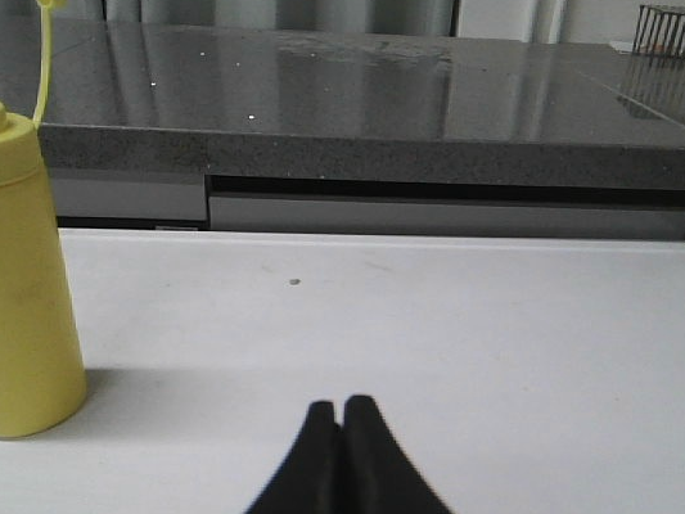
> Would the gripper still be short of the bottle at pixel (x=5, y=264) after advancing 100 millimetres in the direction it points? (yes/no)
yes
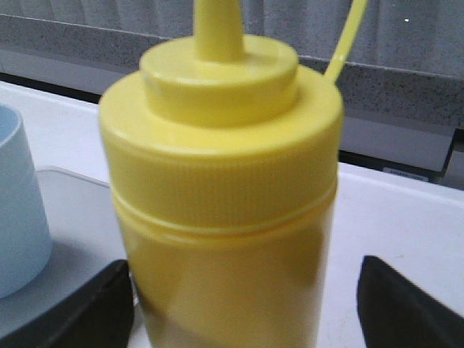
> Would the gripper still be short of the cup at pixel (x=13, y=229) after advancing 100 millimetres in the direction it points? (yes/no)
no
